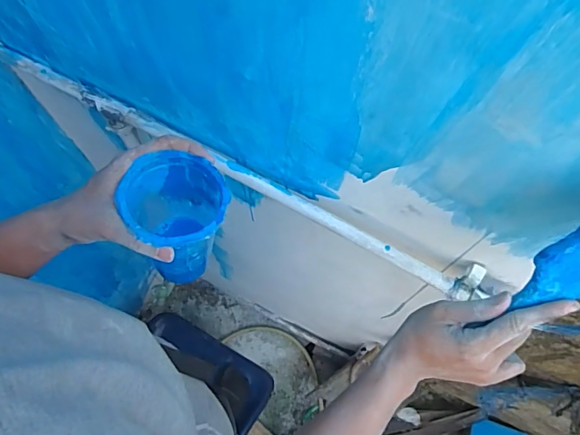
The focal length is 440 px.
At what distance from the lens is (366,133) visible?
45.0 cm

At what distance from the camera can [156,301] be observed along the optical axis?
1.222 m

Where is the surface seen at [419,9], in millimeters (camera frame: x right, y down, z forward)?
(88, -142, 300)

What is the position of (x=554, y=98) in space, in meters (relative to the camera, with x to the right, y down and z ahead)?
(0.187, -0.084, 0.312)

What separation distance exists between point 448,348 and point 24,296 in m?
0.349

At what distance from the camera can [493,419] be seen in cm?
160.0

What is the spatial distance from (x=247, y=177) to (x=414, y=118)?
294mm

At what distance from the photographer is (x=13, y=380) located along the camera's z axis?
0.782 feet

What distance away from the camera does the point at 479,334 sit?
0.384 m

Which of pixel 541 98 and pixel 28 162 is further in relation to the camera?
pixel 28 162

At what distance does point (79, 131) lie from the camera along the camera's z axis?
1003mm

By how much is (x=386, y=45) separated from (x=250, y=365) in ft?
4.127

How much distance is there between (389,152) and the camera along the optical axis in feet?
1.514

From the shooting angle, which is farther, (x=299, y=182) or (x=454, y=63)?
(x=299, y=182)

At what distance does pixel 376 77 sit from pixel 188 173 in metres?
0.193

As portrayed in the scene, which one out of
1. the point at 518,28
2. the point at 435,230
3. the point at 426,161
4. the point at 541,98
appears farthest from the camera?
the point at 435,230

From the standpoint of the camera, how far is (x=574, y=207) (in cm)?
39.5

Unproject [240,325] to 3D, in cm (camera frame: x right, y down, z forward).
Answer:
(-21.1, 46.7, 189.8)

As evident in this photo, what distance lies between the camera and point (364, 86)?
0.392 meters

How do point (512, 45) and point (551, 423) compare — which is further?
point (551, 423)

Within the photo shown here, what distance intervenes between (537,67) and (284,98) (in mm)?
247

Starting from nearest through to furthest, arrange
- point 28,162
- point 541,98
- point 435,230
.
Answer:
point 541,98 → point 435,230 → point 28,162

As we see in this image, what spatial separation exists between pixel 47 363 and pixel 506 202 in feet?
1.359
